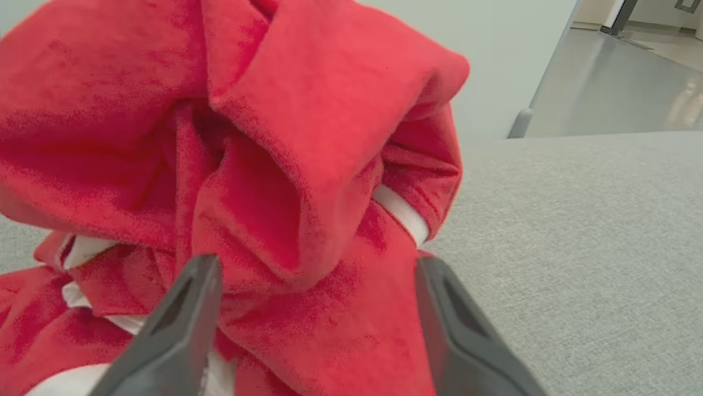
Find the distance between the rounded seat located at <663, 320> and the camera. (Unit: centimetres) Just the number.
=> 30.3
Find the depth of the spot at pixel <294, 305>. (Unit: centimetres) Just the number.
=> 13.1
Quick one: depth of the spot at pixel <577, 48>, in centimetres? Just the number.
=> 320.1
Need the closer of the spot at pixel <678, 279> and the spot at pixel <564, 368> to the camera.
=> spot at pixel <564, 368>
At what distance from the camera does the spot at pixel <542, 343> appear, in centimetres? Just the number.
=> 26.1
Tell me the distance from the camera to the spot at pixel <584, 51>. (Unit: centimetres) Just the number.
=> 315.6
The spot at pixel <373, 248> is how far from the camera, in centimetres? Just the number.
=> 14.6
